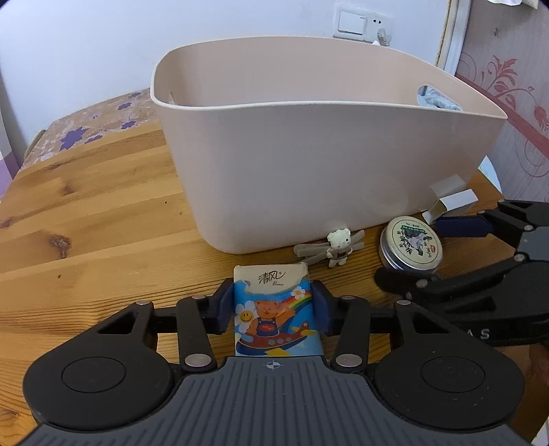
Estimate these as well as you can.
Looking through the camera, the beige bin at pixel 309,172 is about 125mm away.
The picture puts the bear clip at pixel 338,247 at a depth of 175mm.
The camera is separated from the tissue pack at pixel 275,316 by 132mm.
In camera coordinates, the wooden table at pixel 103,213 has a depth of 213mm.
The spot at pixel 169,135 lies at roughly 108mm from the camera.
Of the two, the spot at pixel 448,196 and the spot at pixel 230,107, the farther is the spot at pixel 448,196.
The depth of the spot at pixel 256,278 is 147mm.
